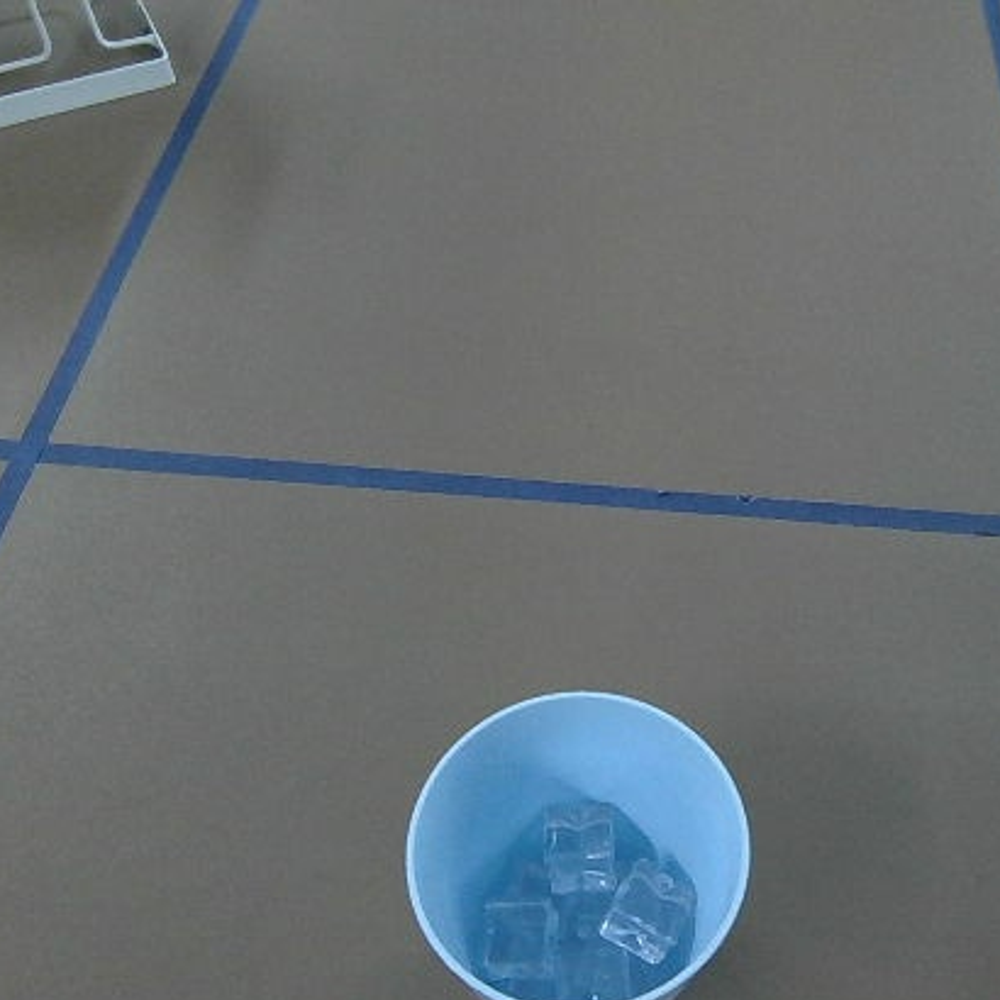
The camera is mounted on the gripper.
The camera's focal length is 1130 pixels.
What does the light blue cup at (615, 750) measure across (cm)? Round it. Approximately 8 cm.
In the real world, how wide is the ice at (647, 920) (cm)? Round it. It's about 2 cm across.
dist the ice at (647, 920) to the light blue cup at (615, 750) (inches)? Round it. That's roughly 2 in.
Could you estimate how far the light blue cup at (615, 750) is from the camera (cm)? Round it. 30 cm from the camera.
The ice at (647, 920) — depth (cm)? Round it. 31 cm, roughly.
